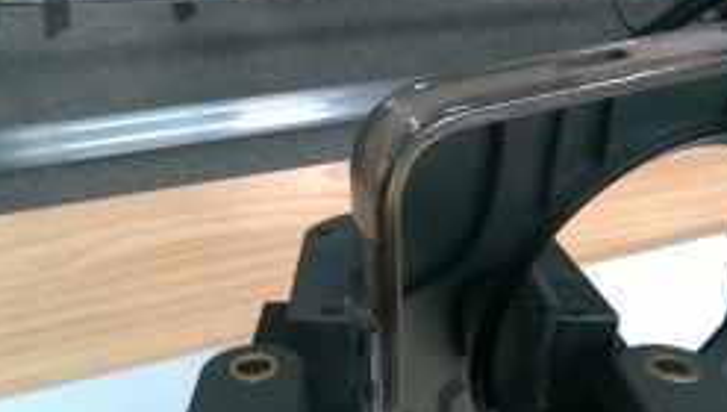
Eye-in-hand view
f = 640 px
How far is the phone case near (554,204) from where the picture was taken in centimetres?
6.7 centimeters
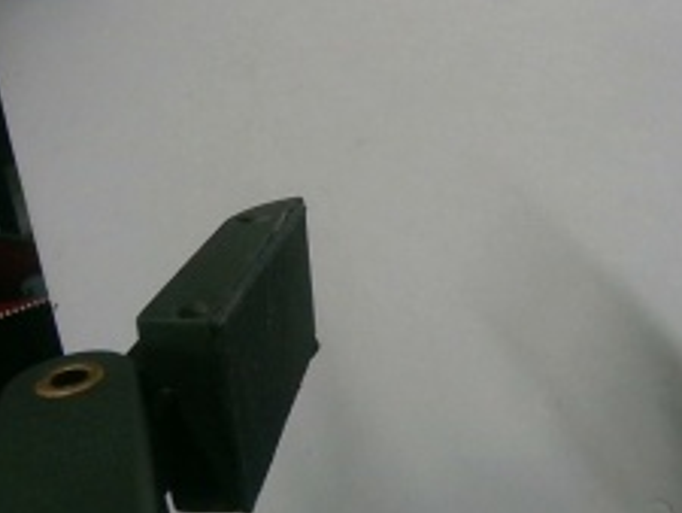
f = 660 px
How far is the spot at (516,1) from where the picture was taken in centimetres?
18.9 centimeters
